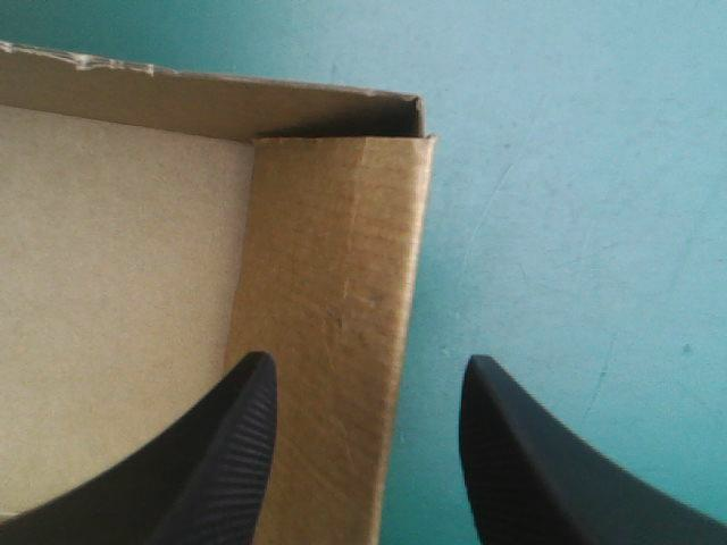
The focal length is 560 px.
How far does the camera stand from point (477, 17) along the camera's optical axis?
234 millimetres

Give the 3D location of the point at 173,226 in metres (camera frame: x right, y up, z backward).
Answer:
(-0.080, 0.008, -0.239)

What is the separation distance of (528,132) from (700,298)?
0.101 meters

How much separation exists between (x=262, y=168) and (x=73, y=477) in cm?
15.9

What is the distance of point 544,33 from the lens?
0.235 meters

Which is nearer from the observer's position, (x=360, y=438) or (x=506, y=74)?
(x=360, y=438)

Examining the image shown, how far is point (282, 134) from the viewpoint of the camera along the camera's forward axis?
0.658ft

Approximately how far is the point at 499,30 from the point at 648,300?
0.130m

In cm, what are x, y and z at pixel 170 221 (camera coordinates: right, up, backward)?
(-8.1, 1.0, -23.9)

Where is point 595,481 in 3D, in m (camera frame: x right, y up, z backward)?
(0.031, -0.031, -0.075)

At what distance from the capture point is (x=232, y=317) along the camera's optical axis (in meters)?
0.237

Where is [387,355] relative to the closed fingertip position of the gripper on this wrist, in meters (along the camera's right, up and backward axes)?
(0.005, 0.006, -0.009)

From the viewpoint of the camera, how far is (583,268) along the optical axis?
0.787ft

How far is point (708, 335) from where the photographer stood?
24.1 cm

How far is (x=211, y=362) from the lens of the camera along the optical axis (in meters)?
0.243

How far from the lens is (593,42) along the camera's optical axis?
235 millimetres

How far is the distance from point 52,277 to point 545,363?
0.214 meters

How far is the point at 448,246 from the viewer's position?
0.786ft

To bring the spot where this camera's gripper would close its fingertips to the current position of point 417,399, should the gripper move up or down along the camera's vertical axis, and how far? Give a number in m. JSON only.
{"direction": "down", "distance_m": 0.034}

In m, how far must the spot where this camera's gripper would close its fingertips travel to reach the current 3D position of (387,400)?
0.009

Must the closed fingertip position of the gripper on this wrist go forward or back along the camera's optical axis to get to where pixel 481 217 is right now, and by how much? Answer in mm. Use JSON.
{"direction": "forward", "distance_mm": 117}

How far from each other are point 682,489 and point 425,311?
13.7 cm

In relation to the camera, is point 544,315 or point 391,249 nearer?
point 391,249

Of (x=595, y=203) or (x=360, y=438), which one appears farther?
(x=595, y=203)

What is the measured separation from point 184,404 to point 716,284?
232 millimetres
